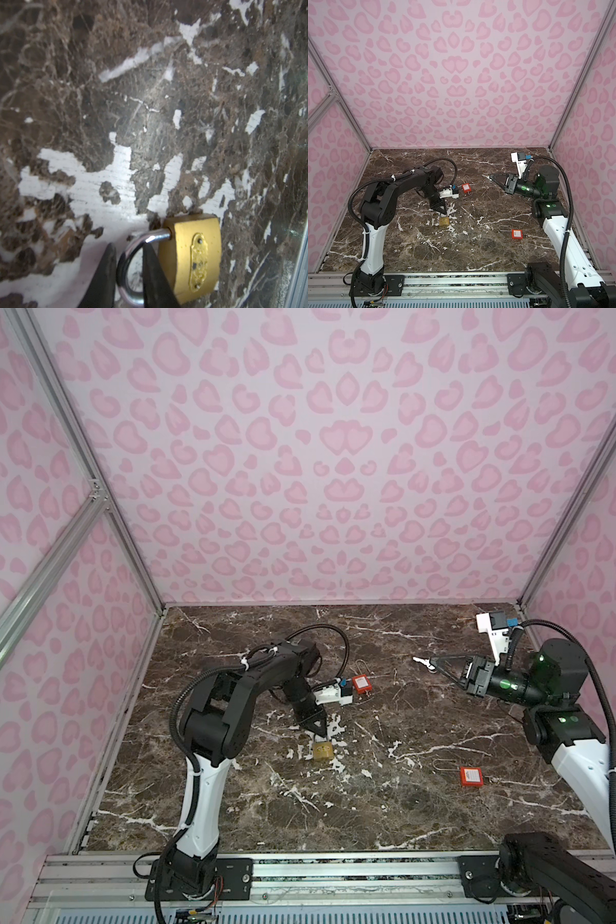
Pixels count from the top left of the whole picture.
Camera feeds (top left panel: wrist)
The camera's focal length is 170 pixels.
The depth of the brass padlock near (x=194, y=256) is 0.107 metres.
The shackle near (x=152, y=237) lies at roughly 0.101 metres from the camera.
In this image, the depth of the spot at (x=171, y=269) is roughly 0.104 metres.
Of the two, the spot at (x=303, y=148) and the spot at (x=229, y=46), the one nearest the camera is the spot at (x=229, y=46).
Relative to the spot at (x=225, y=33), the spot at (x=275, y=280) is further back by 0.097 metres.
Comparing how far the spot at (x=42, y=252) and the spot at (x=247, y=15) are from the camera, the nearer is the spot at (x=42, y=252).
